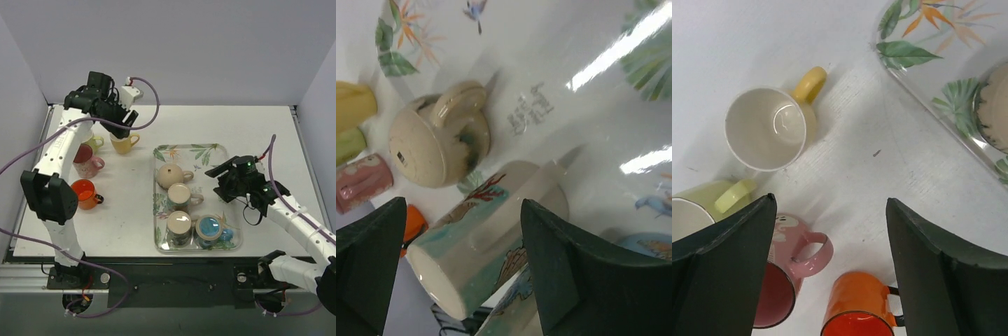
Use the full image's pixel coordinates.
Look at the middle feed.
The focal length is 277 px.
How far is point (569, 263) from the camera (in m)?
0.08
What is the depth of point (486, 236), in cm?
21.4
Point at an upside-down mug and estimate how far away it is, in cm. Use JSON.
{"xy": [439, 136], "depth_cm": 26.0}
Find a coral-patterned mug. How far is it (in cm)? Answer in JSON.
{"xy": [485, 231], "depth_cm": 21.5}
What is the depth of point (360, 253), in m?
0.08
